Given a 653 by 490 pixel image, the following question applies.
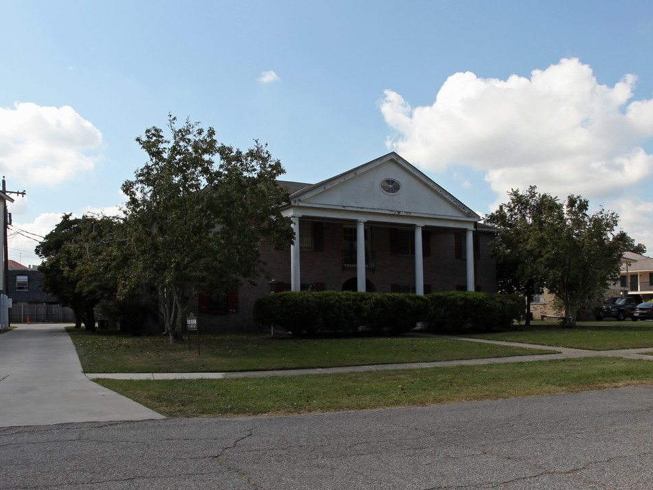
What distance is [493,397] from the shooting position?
31.5 feet

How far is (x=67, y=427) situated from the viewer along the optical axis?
7397 millimetres

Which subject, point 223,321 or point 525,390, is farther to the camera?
point 223,321

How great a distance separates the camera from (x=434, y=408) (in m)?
8.65

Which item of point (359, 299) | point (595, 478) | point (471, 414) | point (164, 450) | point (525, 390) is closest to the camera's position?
point (595, 478)

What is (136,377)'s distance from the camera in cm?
1240

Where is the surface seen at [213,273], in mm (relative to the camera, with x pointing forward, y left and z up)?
(18103, 3420, -852)

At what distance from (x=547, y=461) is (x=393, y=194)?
23.6 metres

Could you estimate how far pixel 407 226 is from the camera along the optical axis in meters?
30.4

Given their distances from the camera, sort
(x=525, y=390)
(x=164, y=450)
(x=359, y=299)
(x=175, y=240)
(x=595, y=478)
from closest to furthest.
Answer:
(x=595, y=478) → (x=164, y=450) → (x=525, y=390) → (x=175, y=240) → (x=359, y=299)

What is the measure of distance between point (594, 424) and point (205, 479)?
4.80 meters

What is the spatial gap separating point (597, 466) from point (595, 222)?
25.6m

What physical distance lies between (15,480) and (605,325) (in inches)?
1275

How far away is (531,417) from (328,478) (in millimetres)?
3773

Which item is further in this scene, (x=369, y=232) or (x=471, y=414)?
(x=369, y=232)

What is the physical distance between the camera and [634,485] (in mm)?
4766

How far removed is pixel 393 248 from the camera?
3155cm

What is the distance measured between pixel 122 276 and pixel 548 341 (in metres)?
14.4

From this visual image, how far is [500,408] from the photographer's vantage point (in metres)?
8.52

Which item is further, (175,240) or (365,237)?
(365,237)

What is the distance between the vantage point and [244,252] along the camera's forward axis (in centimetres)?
1879

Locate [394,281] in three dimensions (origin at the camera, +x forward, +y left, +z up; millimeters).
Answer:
(31553, -3594, -1913)

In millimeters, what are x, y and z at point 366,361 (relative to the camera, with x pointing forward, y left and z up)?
(15510, -1046, -3016)
